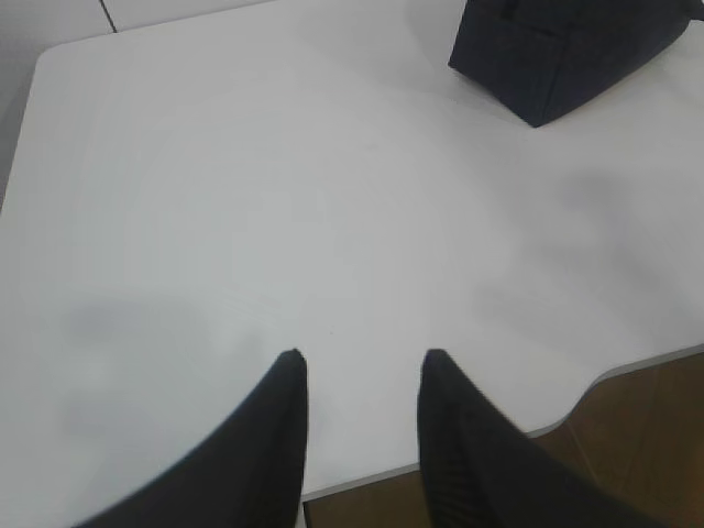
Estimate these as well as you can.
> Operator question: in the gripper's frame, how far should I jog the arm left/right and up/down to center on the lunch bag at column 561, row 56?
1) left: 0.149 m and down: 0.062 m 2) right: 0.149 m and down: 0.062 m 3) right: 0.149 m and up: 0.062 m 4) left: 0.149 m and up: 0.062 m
3)
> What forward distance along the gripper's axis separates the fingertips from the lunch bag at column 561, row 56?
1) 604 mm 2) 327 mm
2)
